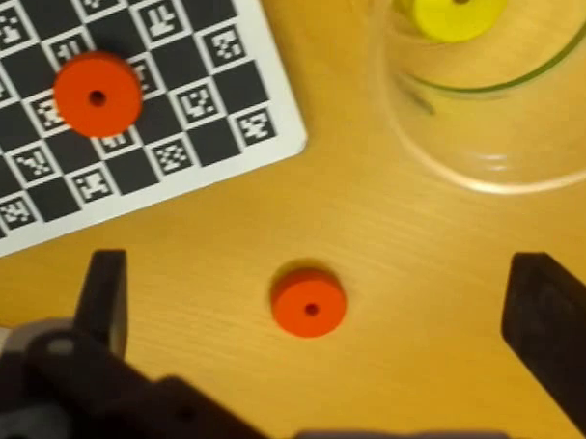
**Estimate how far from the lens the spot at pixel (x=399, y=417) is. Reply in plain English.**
Its depth is about 41.9 cm.

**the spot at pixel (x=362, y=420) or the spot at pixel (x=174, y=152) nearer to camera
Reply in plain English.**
That would be the spot at pixel (x=174, y=152).

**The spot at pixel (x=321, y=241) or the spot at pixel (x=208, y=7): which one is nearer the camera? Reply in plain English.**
The spot at pixel (x=208, y=7) is in front.

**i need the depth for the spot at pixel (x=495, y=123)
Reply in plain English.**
33.6 cm or so.

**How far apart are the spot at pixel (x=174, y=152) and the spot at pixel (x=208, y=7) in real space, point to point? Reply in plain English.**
Roughly 6.8 cm in a straight line.

